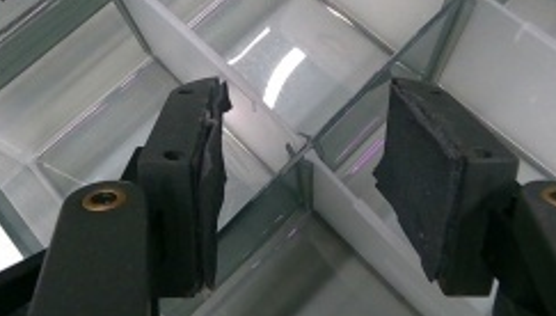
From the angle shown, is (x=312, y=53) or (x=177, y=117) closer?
(x=177, y=117)

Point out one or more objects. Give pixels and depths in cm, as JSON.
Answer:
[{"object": "white divider", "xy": [291, 140], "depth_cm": 8.9}]

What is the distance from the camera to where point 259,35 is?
0.15 m

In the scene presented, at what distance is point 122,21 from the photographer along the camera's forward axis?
15.1 cm

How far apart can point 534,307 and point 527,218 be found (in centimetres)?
1.1

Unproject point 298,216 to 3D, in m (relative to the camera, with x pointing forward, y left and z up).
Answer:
(0.129, -0.005, -0.015)

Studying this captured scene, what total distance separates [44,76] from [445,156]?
0.407ft

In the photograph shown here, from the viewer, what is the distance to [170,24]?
0.10 m

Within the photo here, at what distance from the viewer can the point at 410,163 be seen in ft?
0.28

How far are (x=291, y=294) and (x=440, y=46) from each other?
0.07 meters

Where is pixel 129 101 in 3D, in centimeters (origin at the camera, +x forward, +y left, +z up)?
(14.2, 4.3, 1.6)

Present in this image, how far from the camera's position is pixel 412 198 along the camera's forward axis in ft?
0.28

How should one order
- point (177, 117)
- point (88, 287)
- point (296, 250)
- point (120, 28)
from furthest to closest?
1. point (120, 28)
2. point (296, 250)
3. point (177, 117)
4. point (88, 287)

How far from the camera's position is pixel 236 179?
0.13 meters

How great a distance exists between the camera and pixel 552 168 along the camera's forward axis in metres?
0.12

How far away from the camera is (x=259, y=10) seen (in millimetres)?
149

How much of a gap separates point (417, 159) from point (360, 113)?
0.02 metres

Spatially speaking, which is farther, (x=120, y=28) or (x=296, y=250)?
(x=120, y=28)
